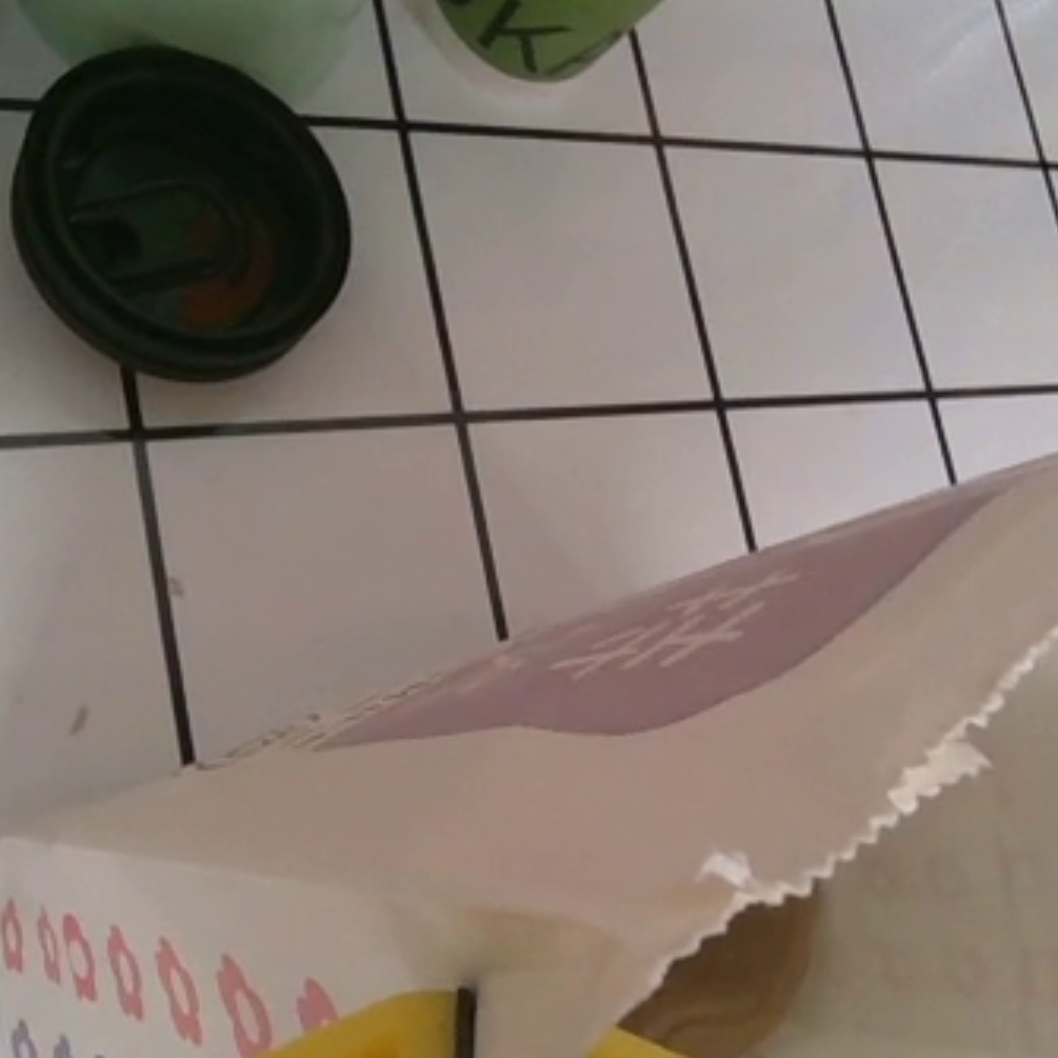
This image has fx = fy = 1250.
(1) the black lid located at (178, 203) broader than 20 centimetres
(1) Yes
(2) No
Solution: 2
(2) How far away does the black lid located at (178, 203) sit from the point where this was shot?
(1) 34.7 centimetres
(2) 8.1 centimetres
(3) 16.8 centimetres
(4) 71.8 centimetres
Solution: 1
